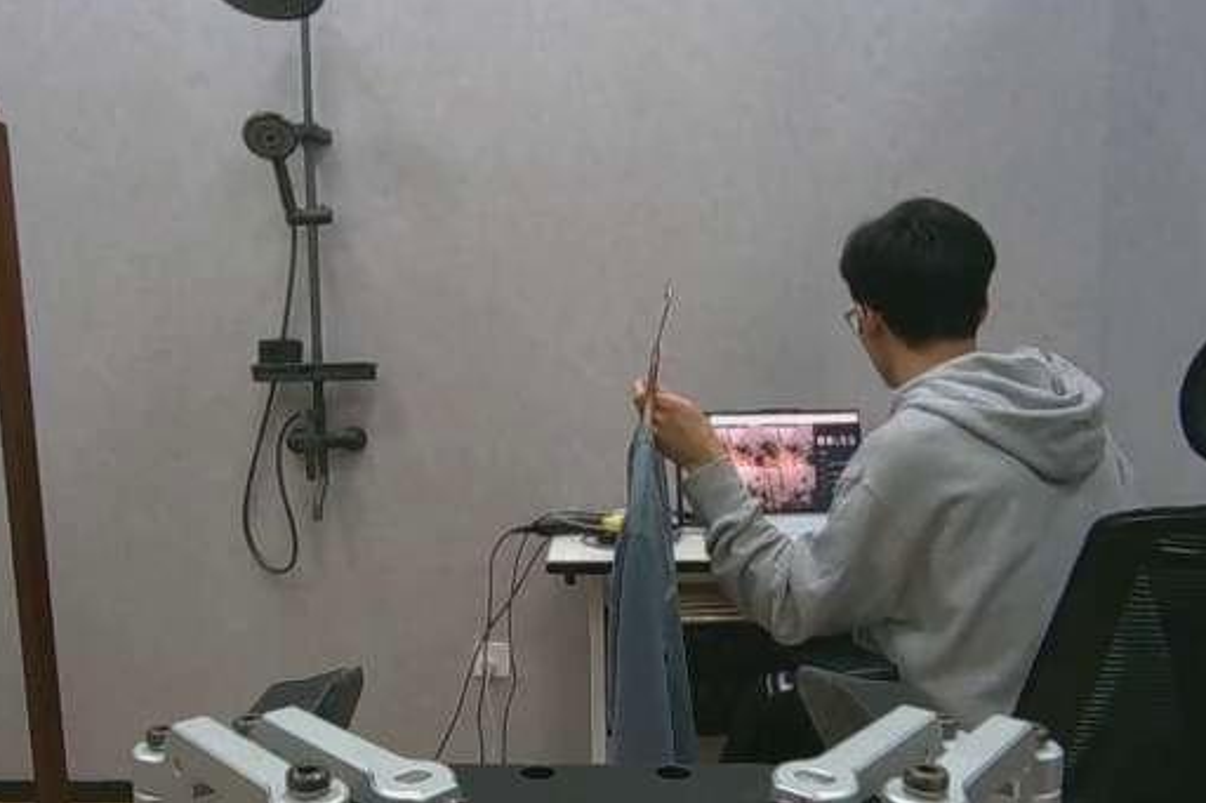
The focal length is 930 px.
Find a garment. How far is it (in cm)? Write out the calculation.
Pixel: (964, 507)
Edges: (766, 627), (1129, 471)
Span in pixels = sqrt((1129 - 766)^2 + (627 - 471)^2) = 395 px
Physical span: about 51.8 cm
Distance from the camera = focal length * physical span / span in pixels = 930 * 51.8 / 395 = 122.0 cm
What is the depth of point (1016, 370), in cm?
116.0
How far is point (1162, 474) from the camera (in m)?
1.883
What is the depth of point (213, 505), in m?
2.312
